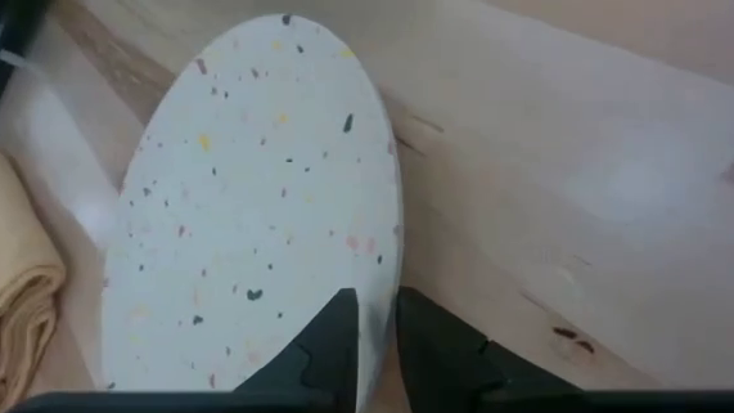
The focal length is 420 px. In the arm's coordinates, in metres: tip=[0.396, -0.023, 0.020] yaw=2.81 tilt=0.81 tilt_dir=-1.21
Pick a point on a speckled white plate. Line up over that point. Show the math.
Speckled white plate: pixel (260, 211)
Where the gripper would land: (389, 304)
Error right in the picture: about -0.062 m
Error up in the picture: about 0.039 m
Picture right, in the arm's axes = (cos(yaw), sin(yaw)) = (cos(2.81), sin(2.81)) = (-0.946, 0.326)
Picture up, in the arm's axes = (-sin(yaw), cos(yaw)) = (-0.326, -0.946)
Move = error right * picture right + error up * picture up = -0.062 * (-0.946, 0.326) + 0.039 * (-0.326, -0.946) = (0.046, -0.057) m
New position = tip + move = (0.396, -0.023) + (0.046, -0.057) = (0.442, -0.080) m
Length of the move = sqrt(0.046^2 + (-0.057)^2) = 0.073 m
Lined up to begin with (within 0.02 m)? 0.073 >= 0.02, so no
